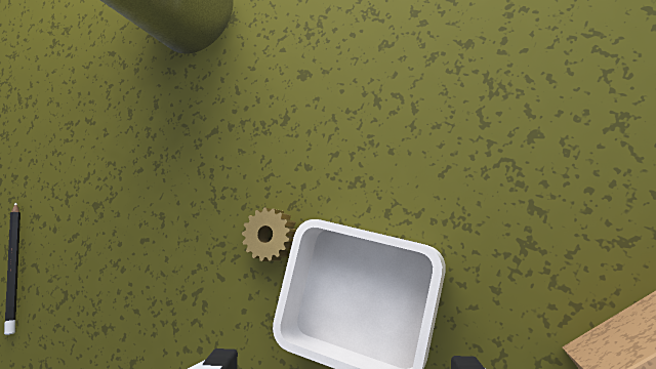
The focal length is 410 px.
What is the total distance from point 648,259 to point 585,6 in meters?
0.154

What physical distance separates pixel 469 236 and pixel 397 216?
4.6 cm

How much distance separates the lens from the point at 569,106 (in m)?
0.249

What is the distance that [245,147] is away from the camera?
319mm

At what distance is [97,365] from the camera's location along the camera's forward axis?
331 millimetres

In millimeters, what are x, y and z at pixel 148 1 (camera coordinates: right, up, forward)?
(-124, 126, 285)

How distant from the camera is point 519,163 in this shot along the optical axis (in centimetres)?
25.3

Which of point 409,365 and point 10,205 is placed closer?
point 409,365

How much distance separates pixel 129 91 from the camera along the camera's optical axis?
0.368 metres

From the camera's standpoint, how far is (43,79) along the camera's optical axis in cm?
40.9

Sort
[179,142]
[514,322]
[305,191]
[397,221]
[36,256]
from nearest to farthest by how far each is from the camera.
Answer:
[514,322], [397,221], [305,191], [179,142], [36,256]

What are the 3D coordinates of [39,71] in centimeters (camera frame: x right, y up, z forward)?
(-28.7, 11.3, 41.3)

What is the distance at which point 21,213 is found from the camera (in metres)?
0.388

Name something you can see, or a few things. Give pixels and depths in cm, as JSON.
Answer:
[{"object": "pencil", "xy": [12, 272], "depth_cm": 37.1}, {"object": "tray", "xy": [358, 298], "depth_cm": 26.8}, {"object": "gear", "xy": [261, 231], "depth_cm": 29.1}]

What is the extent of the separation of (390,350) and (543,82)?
191 millimetres

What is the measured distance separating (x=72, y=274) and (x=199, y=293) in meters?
0.130

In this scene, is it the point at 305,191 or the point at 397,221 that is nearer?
the point at 397,221

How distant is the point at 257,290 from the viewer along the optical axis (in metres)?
0.296
